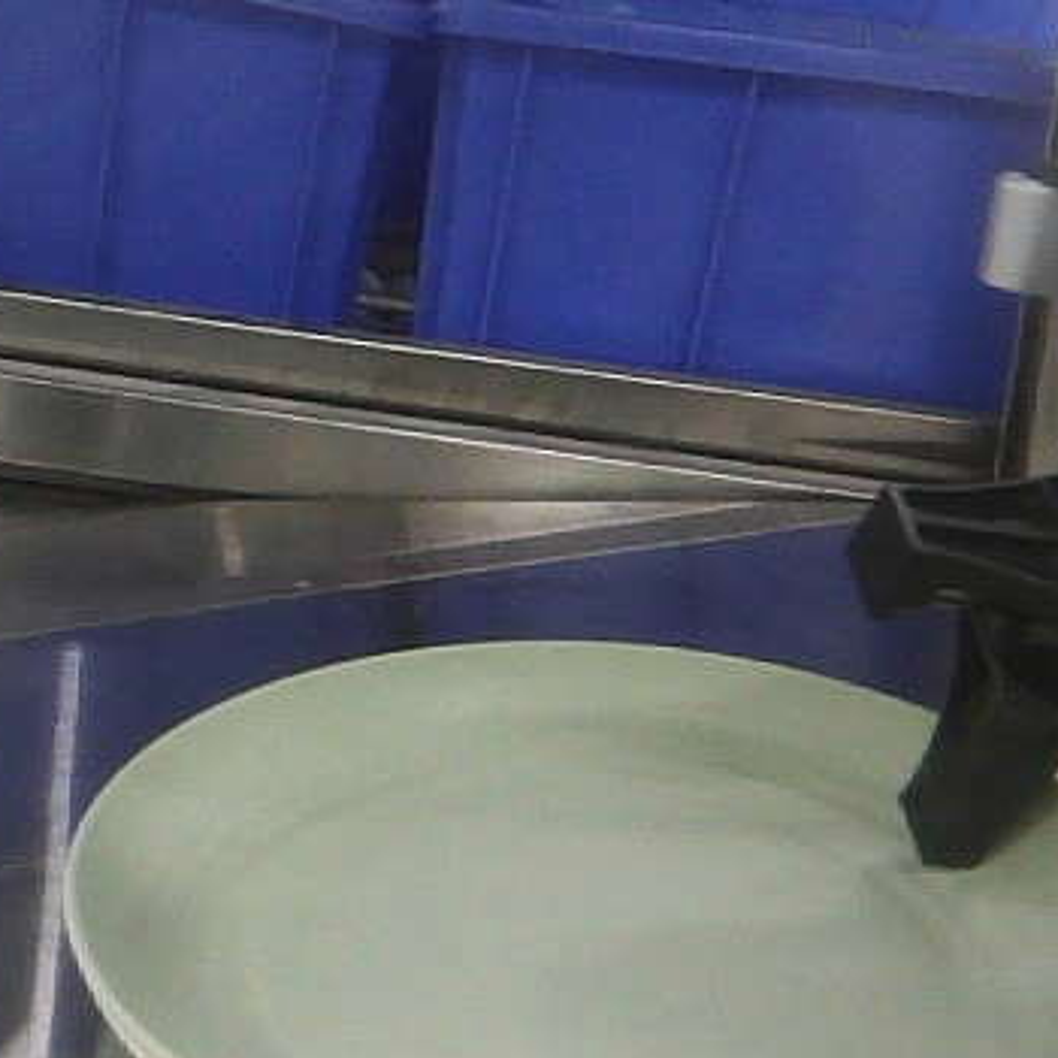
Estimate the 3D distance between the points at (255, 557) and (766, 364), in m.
0.264
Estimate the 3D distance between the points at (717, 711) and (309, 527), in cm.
30.8
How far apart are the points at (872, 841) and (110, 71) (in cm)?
54.9
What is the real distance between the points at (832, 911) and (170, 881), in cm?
15.4
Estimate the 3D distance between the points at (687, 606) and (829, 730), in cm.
36.8
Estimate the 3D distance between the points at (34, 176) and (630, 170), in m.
0.292
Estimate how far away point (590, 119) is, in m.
0.676
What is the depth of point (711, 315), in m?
0.700
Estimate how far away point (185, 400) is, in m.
0.696
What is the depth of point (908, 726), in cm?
37.5
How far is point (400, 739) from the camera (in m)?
0.411
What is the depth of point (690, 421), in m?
0.685
